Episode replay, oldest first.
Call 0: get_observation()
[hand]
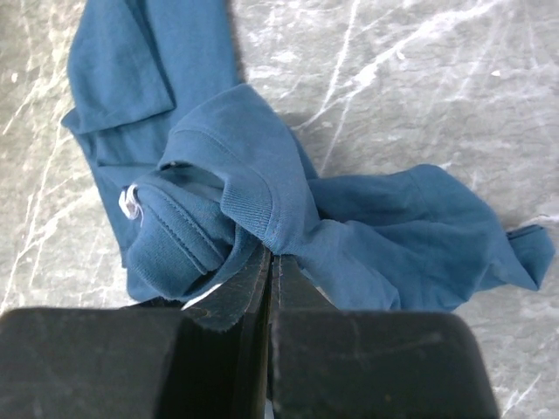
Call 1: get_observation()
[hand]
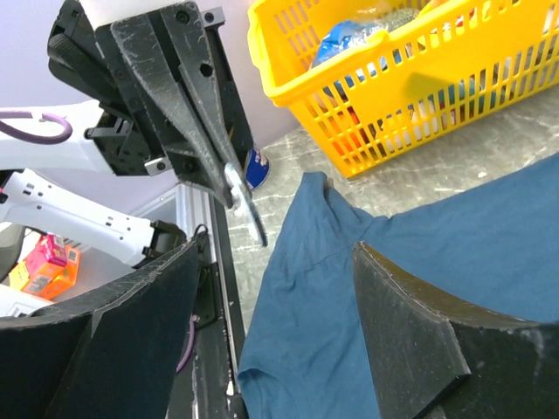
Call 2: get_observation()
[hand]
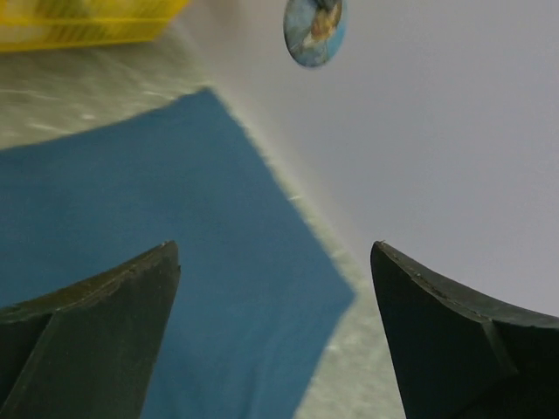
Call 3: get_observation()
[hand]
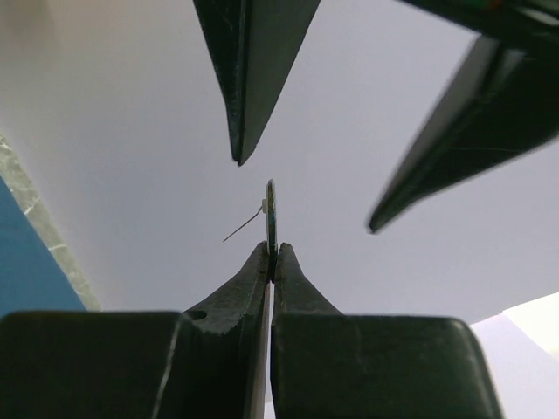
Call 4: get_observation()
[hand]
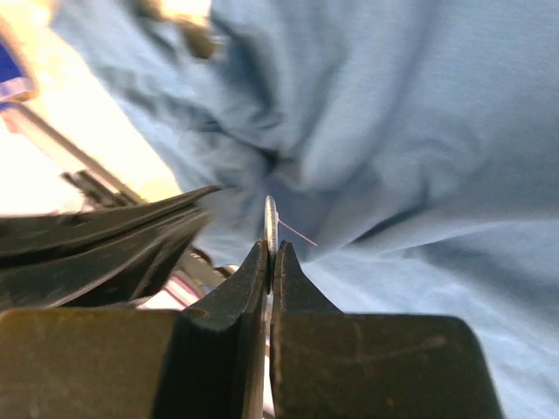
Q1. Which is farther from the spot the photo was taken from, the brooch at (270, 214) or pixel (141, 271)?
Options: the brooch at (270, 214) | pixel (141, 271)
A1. pixel (141, 271)

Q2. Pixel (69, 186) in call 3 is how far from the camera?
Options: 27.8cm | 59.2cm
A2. 59.2cm

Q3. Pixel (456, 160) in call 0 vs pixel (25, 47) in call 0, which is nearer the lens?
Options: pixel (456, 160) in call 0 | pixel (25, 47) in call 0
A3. pixel (456, 160) in call 0

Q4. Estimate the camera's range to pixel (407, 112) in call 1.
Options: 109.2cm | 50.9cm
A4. 50.9cm

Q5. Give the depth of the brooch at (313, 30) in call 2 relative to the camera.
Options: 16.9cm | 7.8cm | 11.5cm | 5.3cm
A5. 16.9cm

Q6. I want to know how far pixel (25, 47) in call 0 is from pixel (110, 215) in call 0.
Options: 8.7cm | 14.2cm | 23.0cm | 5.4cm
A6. 23.0cm

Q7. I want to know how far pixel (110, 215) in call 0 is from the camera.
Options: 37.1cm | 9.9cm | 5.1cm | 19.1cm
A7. 37.1cm

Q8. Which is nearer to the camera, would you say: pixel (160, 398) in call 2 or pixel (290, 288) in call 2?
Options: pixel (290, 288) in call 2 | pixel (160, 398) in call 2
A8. pixel (160, 398) in call 2

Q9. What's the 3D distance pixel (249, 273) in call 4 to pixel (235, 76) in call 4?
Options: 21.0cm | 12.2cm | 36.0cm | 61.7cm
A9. 12.2cm

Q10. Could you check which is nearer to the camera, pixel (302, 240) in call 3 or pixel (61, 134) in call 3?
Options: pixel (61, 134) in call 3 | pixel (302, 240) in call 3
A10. pixel (61, 134) in call 3

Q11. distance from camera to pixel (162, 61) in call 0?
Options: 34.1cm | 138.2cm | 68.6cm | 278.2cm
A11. 34.1cm

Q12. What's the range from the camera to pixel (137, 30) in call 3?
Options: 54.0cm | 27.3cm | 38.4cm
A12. 54.0cm

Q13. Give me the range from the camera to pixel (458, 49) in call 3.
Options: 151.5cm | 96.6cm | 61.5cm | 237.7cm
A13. 61.5cm

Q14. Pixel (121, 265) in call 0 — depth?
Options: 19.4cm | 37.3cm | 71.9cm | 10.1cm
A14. 37.3cm

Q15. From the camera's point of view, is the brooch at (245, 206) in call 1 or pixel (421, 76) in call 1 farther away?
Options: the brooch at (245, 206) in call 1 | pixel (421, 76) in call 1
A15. pixel (421, 76) in call 1

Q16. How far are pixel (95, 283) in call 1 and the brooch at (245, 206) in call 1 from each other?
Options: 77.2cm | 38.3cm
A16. 77.2cm

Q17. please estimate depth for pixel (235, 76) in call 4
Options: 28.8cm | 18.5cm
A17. 18.5cm

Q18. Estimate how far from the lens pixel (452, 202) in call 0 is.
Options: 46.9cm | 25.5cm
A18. 25.5cm

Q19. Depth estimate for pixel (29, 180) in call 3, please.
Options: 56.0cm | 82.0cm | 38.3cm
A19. 56.0cm

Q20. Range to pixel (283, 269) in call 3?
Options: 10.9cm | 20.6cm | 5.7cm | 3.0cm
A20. 10.9cm

